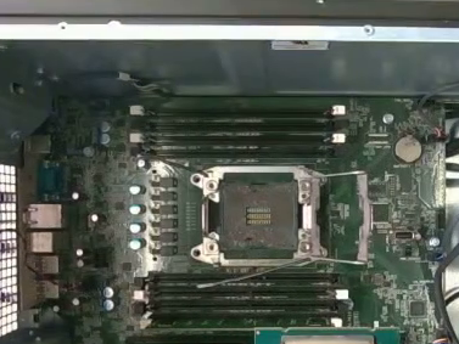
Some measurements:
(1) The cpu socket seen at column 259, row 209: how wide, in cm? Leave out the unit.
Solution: 8.6
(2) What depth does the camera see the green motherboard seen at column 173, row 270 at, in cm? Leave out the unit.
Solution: 36.9
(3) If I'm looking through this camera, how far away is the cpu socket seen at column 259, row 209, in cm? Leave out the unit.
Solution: 36.7
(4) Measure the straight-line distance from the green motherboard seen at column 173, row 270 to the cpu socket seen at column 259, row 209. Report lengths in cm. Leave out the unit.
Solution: 8.1
